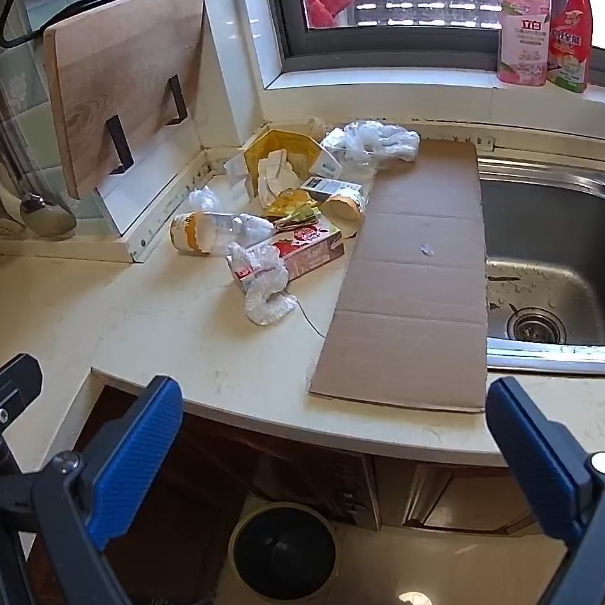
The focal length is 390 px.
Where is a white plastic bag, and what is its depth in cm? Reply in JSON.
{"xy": [266, 301], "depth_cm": 43.9}
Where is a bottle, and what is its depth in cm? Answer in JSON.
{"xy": [574, 27], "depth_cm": 49.3}
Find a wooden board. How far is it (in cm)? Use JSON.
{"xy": [110, 58], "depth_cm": 35.8}
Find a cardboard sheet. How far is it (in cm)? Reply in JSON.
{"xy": [408, 332], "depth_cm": 38.8}
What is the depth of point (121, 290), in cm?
50.5
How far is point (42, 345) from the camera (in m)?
0.444
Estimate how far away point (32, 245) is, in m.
0.593
